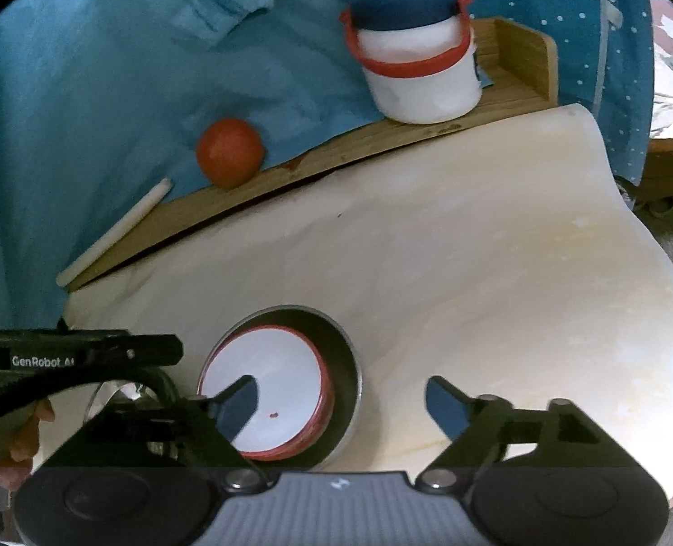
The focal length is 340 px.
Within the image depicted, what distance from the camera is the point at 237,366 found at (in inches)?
7.33

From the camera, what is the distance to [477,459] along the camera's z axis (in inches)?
2.14

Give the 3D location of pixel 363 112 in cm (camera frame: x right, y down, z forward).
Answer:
(2.7, -16.6, 31.2)

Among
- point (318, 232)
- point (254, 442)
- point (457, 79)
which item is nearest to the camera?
point (254, 442)

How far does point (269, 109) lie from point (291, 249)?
15.3 centimetres

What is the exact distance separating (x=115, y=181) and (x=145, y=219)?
0.067 m

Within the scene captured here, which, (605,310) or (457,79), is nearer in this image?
(605,310)

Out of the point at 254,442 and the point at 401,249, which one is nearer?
the point at 254,442

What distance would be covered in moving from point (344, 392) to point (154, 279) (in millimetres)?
327

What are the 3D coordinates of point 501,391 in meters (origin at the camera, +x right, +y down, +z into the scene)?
(0.101, 0.071, 0.175)

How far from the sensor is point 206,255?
0.365 m

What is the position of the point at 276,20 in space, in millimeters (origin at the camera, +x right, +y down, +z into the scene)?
(-59, -256, 256)

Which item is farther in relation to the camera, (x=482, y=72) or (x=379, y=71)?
(x=482, y=72)

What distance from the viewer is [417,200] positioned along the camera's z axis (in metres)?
0.303

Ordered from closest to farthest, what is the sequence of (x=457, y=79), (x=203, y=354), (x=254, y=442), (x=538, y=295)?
(x=254, y=442) → (x=538, y=295) → (x=457, y=79) → (x=203, y=354)

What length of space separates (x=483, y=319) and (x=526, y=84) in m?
0.264

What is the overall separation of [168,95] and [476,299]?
0.343 metres

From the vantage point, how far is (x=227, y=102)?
29.4 cm

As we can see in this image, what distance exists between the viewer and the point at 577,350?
16.8cm

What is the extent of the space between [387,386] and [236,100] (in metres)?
0.299

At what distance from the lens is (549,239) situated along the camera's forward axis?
0.226 meters

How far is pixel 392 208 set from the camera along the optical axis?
309 mm

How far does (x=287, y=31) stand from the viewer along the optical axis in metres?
0.270
